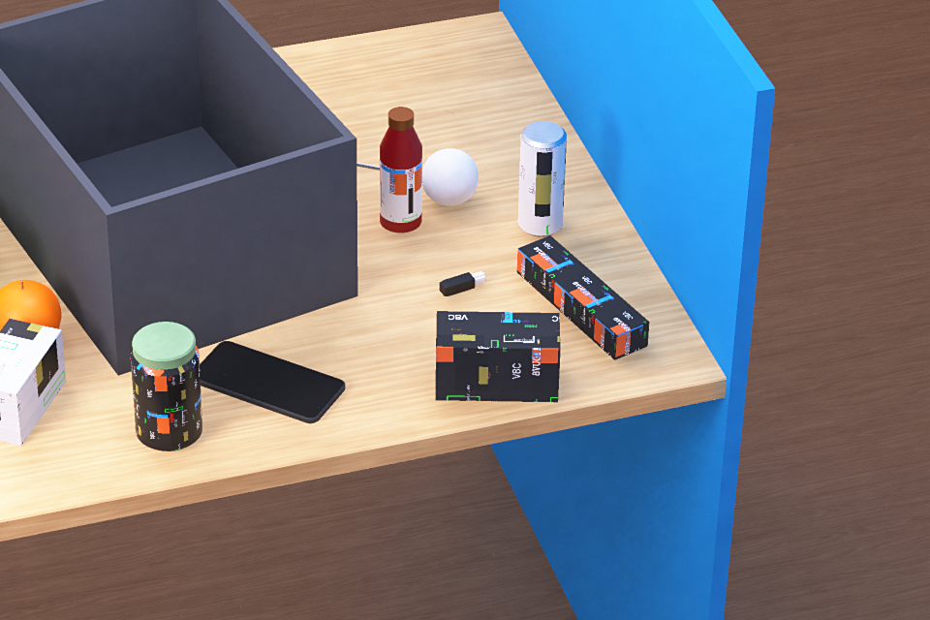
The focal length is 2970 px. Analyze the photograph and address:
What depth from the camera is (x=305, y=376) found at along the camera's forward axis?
3.27 metres

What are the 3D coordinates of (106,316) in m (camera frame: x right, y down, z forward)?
(-0.393, 0.007, 3.253)

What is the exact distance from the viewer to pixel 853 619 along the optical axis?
406.3 centimetres

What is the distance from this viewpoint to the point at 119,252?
3.18m

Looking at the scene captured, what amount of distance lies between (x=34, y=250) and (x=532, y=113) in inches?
26.20

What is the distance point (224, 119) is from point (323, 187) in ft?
1.13

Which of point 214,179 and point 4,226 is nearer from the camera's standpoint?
point 214,179

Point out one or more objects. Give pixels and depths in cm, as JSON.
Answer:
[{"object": "box", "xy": [497, 356], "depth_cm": 321.5}, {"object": "ball", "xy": [449, 176], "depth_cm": 349.3}]

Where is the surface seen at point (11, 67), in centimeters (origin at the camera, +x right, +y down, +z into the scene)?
(-52.9, -28.3, 346.2)

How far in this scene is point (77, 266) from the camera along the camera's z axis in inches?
129.65

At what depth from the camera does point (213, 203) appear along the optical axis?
10.533ft

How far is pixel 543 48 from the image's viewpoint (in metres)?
3.73

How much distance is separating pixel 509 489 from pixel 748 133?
1272mm

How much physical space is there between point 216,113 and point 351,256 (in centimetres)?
34.4

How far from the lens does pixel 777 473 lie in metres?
4.30

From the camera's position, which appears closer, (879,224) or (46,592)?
(46,592)

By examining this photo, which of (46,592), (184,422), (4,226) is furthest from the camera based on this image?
(46,592)

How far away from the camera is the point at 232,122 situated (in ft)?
11.67
